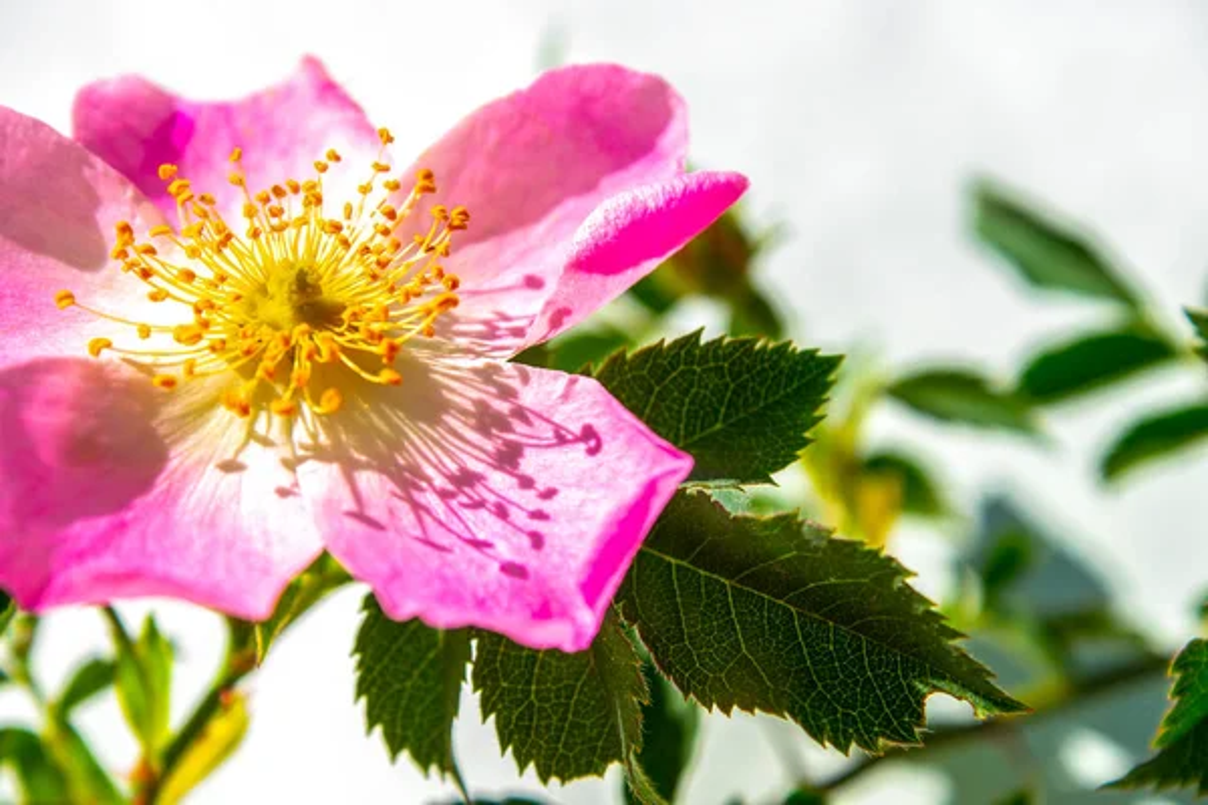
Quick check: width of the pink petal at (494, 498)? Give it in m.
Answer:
about 0.019 metres
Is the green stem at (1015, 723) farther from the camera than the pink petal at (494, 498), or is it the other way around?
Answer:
the green stem
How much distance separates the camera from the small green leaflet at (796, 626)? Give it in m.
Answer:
about 0.103 metres
